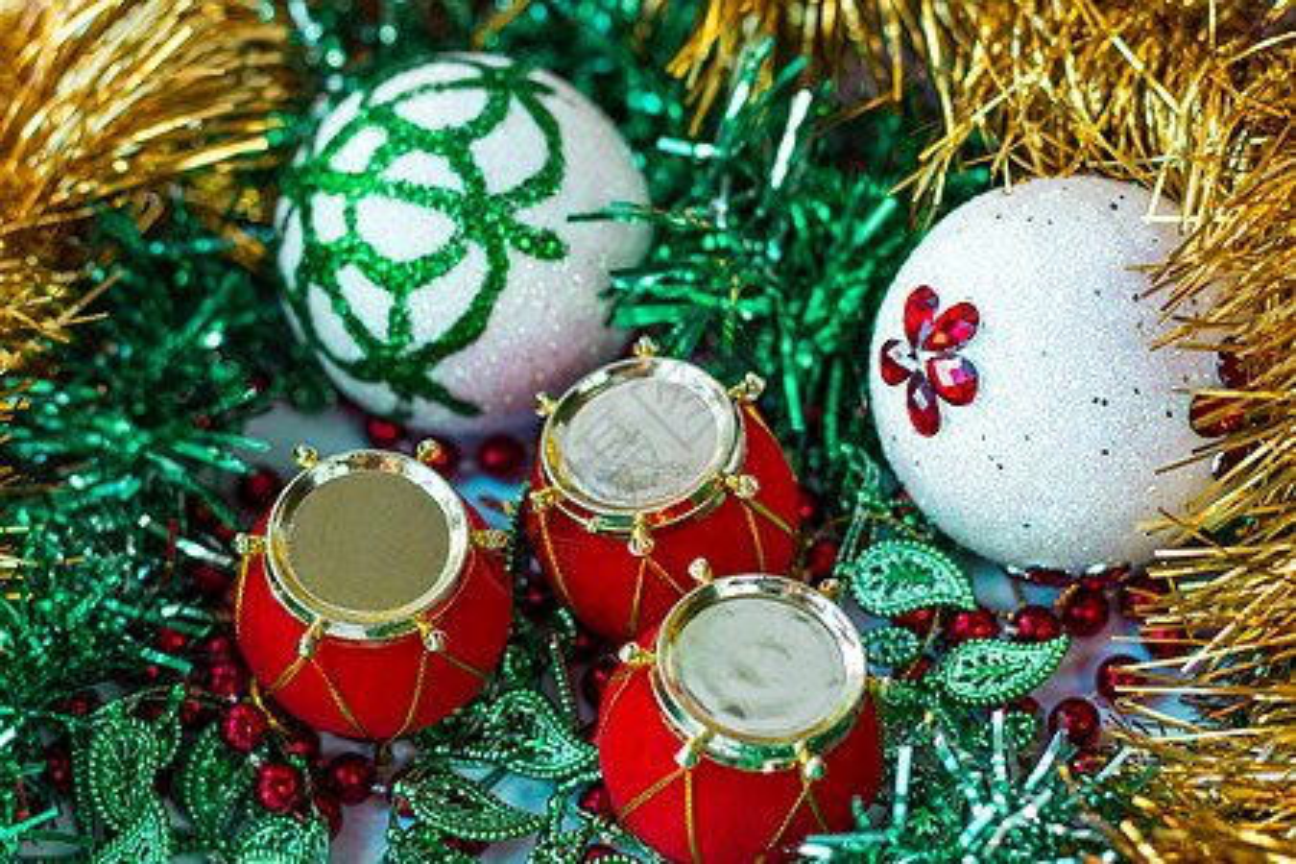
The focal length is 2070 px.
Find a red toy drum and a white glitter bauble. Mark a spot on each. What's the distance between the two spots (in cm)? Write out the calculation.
Red toy drum: at (655, 491), depth ≈ 41.4 cm
White glitter bauble: at (1041, 378), depth ≈ 40.6 cm
Offset across the image ≈ 7.9 cm
Depth offset = 41.4 − 40.6 = 0.8 cm
Straight-line distance = √(offset across the image² + depth offset²) = √(7.9² + 0.8²) = 7.9 cm
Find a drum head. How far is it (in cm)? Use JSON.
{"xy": [367, 540], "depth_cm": 41.0}
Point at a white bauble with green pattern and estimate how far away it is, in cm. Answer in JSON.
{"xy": [459, 240], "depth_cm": 44.9}
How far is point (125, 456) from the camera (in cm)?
45.6
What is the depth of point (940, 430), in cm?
41.9
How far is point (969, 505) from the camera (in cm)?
42.3
